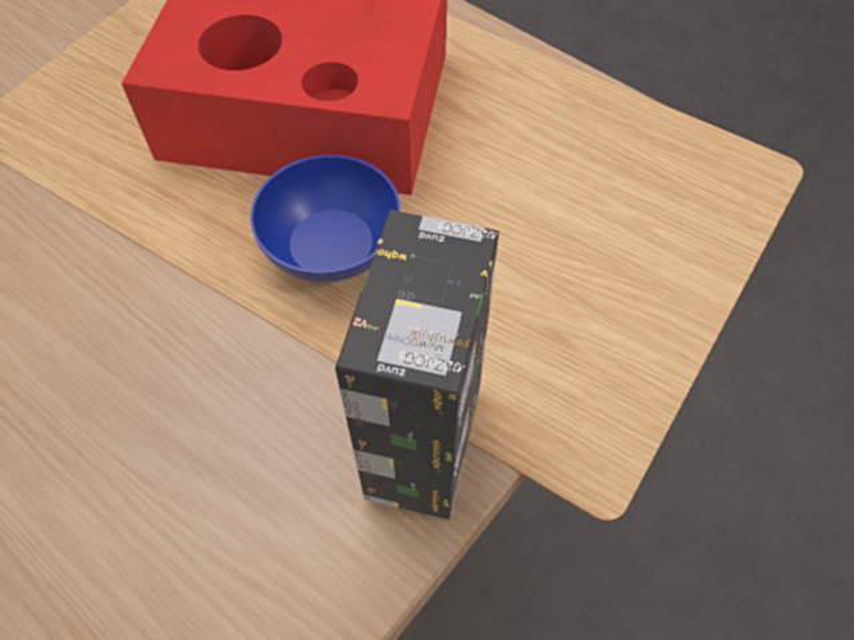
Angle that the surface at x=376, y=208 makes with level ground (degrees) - 50 degrees
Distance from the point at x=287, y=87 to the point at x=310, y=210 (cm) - 7.3 centimetres
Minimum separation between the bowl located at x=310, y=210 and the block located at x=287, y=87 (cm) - 0.7 centimetres
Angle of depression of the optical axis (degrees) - 59 degrees
